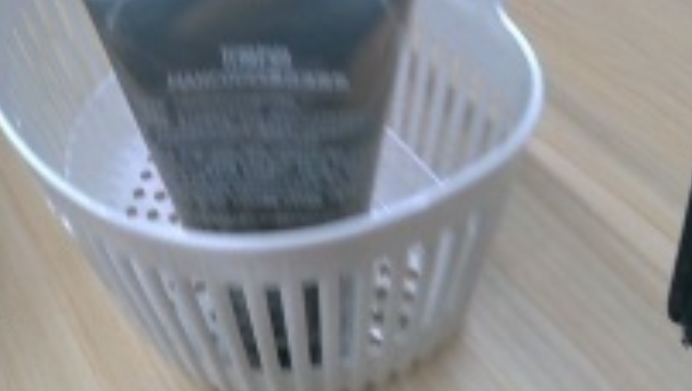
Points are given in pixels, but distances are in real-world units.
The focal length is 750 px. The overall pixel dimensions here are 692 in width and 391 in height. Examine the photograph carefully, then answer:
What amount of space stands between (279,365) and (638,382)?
109 mm

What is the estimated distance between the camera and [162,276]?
0.164m

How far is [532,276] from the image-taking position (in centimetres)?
25.7

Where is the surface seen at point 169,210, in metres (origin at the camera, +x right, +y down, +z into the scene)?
(-0.063, 0.005, 0.261)

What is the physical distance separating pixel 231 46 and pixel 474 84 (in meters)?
0.085

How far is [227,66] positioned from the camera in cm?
13.8

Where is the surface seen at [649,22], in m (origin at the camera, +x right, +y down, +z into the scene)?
(0.129, -0.075, 0.330)

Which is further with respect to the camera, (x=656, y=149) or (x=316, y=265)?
(x=656, y=149)

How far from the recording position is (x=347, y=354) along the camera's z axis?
203 mm

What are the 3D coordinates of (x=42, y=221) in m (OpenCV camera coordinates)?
(-0.113, 0.010, 0.267)

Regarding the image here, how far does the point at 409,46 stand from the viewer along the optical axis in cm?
21.7

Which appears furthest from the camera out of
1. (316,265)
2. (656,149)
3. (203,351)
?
(656,149)

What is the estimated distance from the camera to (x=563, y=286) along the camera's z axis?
255 mm

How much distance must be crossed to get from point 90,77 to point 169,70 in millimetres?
132

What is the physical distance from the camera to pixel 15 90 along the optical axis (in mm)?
199

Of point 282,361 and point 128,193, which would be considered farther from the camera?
point 128,193

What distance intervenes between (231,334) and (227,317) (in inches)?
0.42

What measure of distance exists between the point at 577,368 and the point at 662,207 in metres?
0.071

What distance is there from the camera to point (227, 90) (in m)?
0.142

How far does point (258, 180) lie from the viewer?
0.528 feet

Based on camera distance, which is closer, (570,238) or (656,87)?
(570,238)

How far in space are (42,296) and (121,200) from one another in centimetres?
4.3

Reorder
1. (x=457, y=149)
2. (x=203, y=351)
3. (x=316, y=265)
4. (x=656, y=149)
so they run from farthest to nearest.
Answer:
(x=656, y=149) → (x=457, y=149) → (x=203, y=351) → (x=316, y=265)
